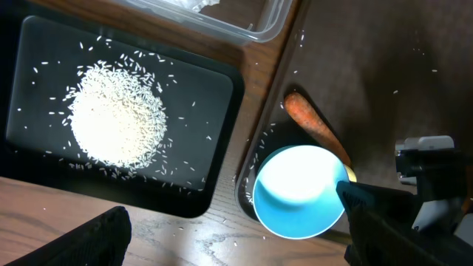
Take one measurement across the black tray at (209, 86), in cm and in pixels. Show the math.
Real size: about 19.7 cm
Edges: (79, 192), (127, 34)
Size in pixels = sqrt((127 - 79)^2 + (192 - 34)^2) = 165 px
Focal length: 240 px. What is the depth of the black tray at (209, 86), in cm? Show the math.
Distance from the camera = focal length * real size / size in pixels = 240 * 19.7 / 165 = 28.7 cm
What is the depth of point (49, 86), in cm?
28.1
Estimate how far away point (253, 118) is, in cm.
31.3
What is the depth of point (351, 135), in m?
0.33
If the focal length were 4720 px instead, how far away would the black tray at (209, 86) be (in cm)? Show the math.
Distance from the camera = focal length * real size / size in pixels = 4720 * 19.7 / 165 = 563.5 cm
